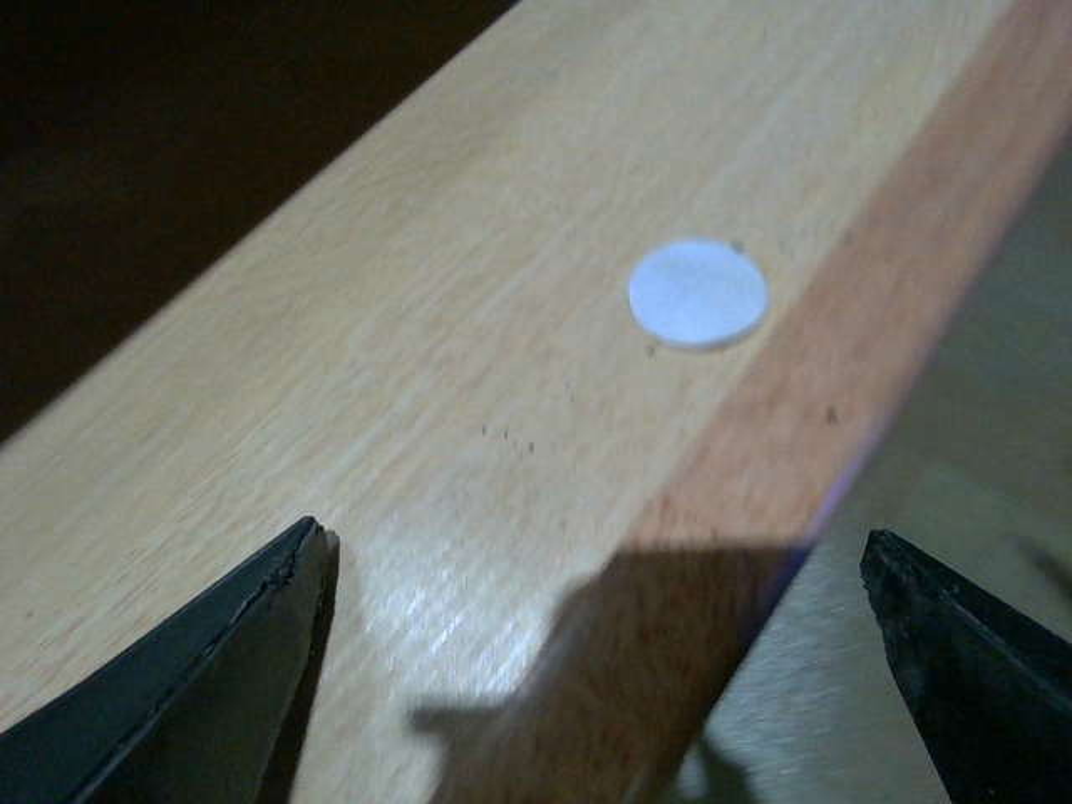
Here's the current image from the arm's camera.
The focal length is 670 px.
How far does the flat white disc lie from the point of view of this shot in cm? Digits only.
12.3
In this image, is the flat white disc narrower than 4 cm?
Yes.
